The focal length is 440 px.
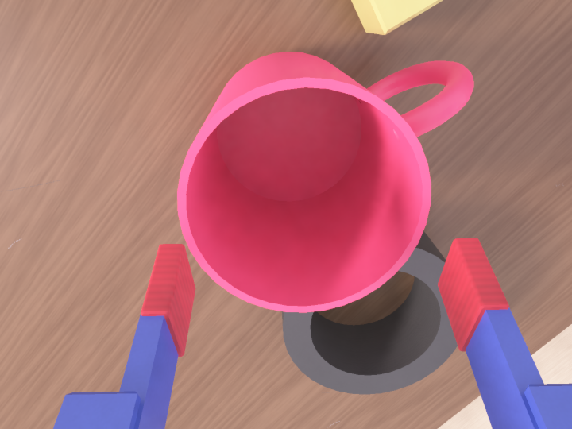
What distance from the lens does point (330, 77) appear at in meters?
0.140

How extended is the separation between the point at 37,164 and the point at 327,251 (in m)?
0.177

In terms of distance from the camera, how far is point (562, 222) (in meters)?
0.285

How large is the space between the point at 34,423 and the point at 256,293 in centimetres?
28.0

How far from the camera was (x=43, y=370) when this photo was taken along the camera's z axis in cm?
31.6

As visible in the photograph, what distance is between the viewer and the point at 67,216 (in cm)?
26.8

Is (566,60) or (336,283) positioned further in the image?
(566,60)

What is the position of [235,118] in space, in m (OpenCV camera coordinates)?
(-0.028, -0.053, 0.243)

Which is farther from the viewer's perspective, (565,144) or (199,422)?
(199,422)

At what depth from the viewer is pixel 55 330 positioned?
0.992ft

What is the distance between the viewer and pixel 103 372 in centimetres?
31.9

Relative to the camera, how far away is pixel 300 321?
0.249 meters

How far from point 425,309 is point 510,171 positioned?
100mm

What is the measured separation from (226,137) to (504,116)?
0.531ft

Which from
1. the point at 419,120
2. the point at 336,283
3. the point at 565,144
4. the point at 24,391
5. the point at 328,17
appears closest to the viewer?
the point at 419,120

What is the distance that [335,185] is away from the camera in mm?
260

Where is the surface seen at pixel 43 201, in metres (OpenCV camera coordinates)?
(-0.146, -0.008, 0.263)
